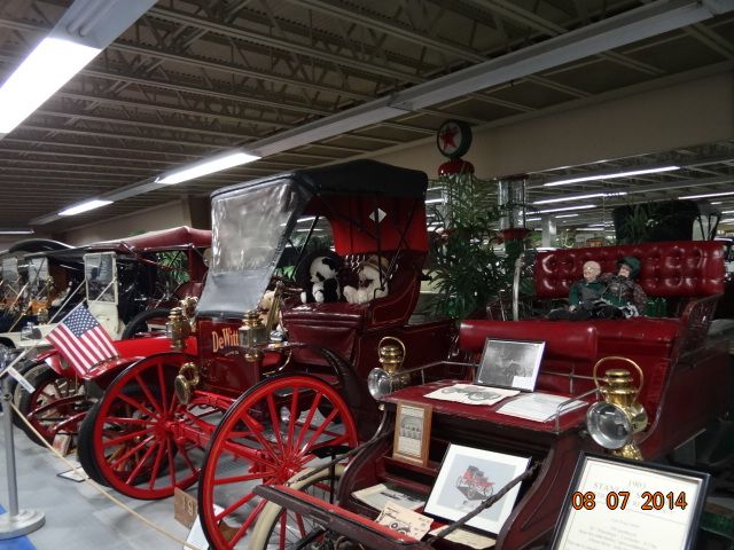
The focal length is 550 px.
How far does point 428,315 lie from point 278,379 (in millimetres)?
2803

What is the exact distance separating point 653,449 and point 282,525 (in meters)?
1.90

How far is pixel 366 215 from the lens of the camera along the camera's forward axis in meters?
4.67

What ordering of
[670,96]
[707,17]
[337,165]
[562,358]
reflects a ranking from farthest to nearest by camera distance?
[670,96]
[707,17]
[337,165]
[562,358]

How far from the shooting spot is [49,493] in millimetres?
4160

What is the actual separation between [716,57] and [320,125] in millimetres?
4767

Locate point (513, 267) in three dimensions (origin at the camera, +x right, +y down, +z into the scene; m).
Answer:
(1.39, -0.07, 5.20)

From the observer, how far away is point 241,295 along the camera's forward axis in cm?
340

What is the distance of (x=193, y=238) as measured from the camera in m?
6.76

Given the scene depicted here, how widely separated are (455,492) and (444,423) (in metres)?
0.33

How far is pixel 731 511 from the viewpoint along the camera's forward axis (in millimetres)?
2117

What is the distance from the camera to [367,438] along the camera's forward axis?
3.62 m

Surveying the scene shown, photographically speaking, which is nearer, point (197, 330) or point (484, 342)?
point (484, 342)

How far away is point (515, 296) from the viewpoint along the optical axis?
404 cm

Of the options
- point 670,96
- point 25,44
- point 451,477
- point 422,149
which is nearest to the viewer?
point 451,477

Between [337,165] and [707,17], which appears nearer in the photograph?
[337,165]

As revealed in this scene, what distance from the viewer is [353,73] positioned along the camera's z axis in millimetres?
6461

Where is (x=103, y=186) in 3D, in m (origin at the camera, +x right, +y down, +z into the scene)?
(-6.01, -2.03, 12.48)

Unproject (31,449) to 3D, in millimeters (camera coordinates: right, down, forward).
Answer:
(-3260, 1700, 5309)

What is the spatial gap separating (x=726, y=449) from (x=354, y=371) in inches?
105

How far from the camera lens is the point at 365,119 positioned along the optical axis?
703cm

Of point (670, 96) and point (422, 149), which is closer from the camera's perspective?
point (670, 96)

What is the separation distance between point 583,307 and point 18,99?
18.6 feet
